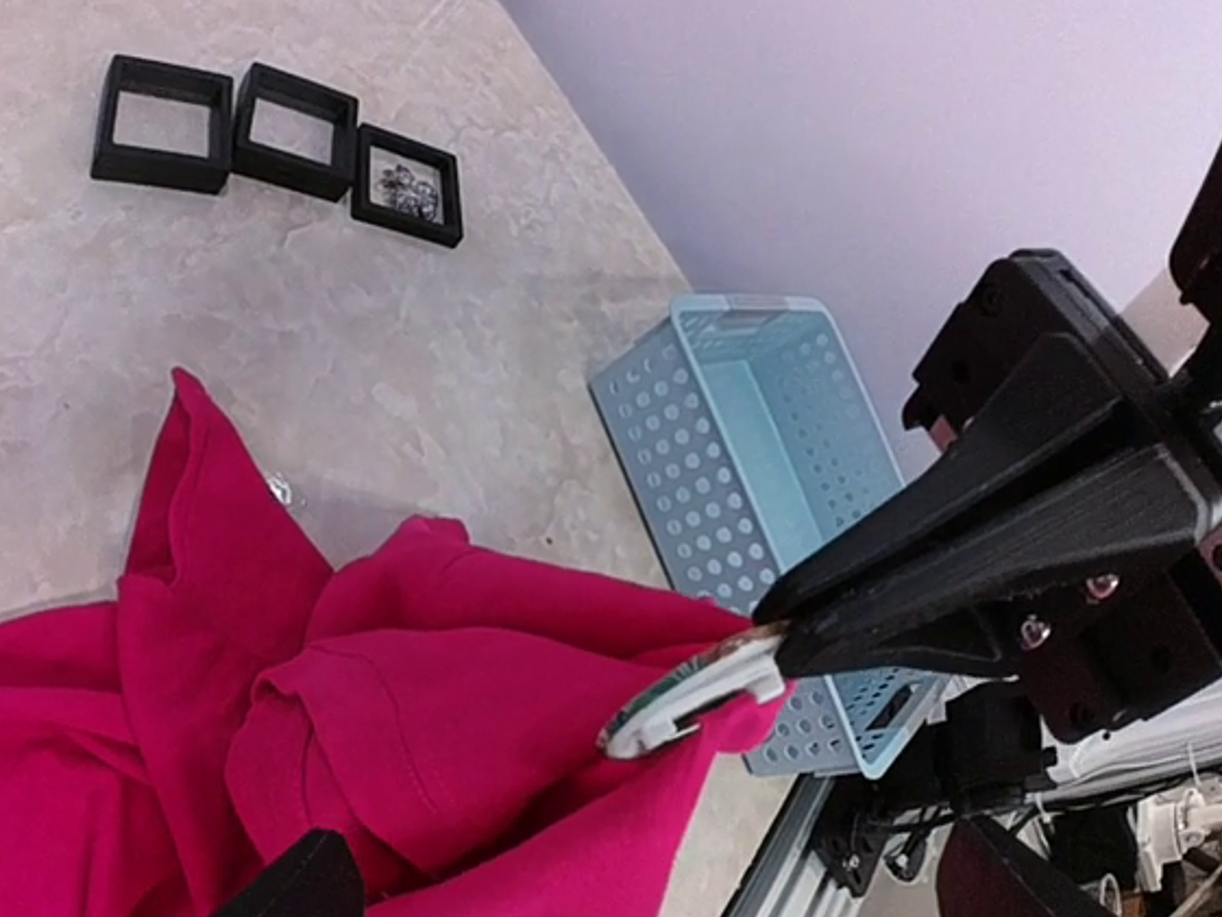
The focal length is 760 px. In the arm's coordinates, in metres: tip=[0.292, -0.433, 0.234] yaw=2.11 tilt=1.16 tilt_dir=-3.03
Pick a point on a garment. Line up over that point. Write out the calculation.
Garment: pixel (140, 746)
Where the gripper would land: (238, 854)
Error right in the image: about -0.040 m
Error up in the image: about 0.027 m
Image right, in the arm's axes = (cos(yaw), sin(yaw)) = (cos(2.11), sin(2.11)) = (-0.513, 0.858)
Image up, in the arm's axes = (-sin(yaw), cos(yaw)) = (-0.858, -0.513)
Move = error right * image right + error up * image up = -0.040 * (-0.513, 0.858) + 0.027 * (-0.858, -0.513) = (-0.003, -0.048) m
New position = tip + move = (0.292, -0.433) + (-0.003, -0.048) = (0.289, -0.481) m
Length of the move = sqrt((-0.003)^2 + (-0.048)^2) = 0.048 m
Already lined up (within 0.02 m)? 0.048 >= 0.02, so no
